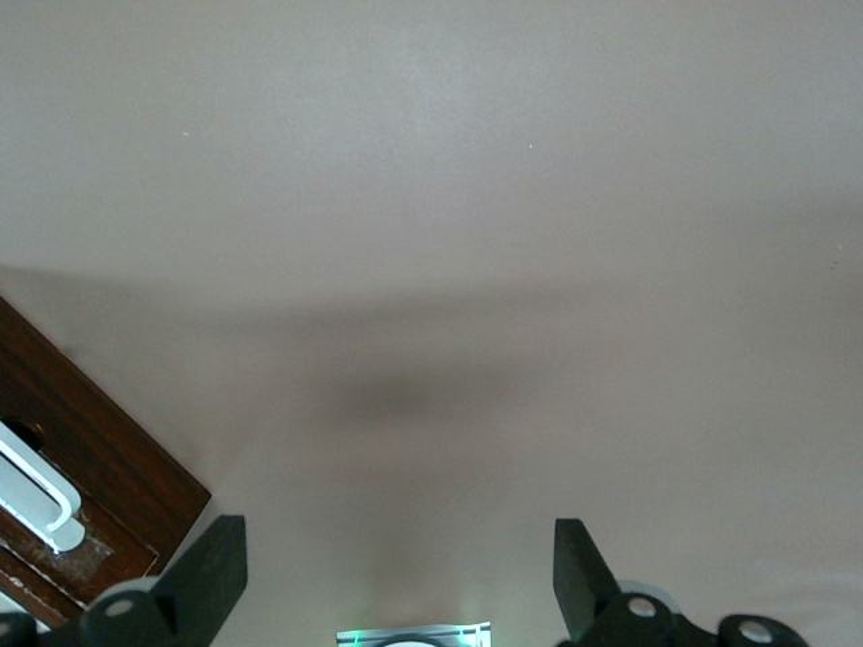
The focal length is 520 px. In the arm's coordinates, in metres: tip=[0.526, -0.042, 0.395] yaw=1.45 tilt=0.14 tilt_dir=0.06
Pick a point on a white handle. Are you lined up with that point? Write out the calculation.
White handle: pixel (37, 495)
Where the gripper would land: (410, 266)
Gap right in the image ~ -0.304 m
Gap up in the image ~ -0.151 m
Image right, in the arm's axes = (cos(yaw), sin(yaw)) = (cos(1.45), sin(1.45)) = (0.121, 0.993)
Image up, in the arm's axes = (-sin(yaw), cos(yaw)) = (-0.993, 0.121)
Move = gap right * image right + gap up * image up = -0.304 * (0.121, 0.993) + (-0.151) * (-0.993, 0.121) = (0.113, -0.320) m
New position = tip + move = (0.526, -0.042) + (0.113, -0.320) = (0.639, -0.362) m
Distance to move = sqrt(0.113**2 + (-0.320)**2) = 0.339 m
Lined up (within 0.02 m)? 0.339 >= 0.02, so no
